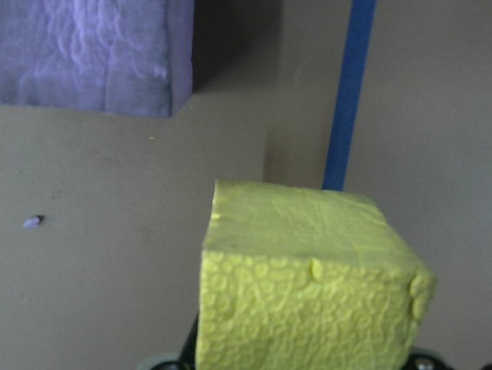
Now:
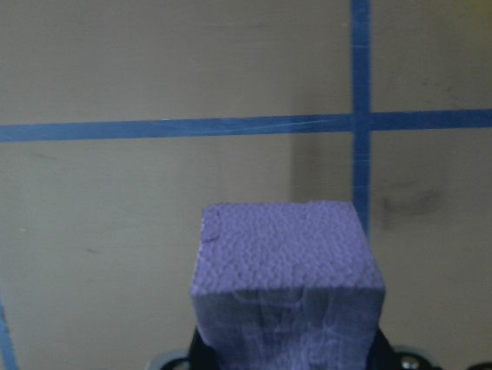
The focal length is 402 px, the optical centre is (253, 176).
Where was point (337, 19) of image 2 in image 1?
out of view
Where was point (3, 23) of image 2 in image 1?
out of view
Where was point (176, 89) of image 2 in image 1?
out of view
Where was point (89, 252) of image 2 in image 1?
out of view
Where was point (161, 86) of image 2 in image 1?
out of view
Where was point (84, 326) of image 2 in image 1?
out of view
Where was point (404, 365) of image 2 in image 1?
on the gripper
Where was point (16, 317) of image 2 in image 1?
out of view
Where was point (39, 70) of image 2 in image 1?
out of view
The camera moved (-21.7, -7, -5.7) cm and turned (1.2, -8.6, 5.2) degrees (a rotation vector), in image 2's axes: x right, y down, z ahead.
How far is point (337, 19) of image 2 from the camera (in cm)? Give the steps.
Match in image 1: out of view, so can't triangulate
Estimated depth ≈ 21.1 cm
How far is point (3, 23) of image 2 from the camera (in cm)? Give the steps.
Match in image 1: out of view, so can't triangulate
Estimated depth ≈ 22.5 cm
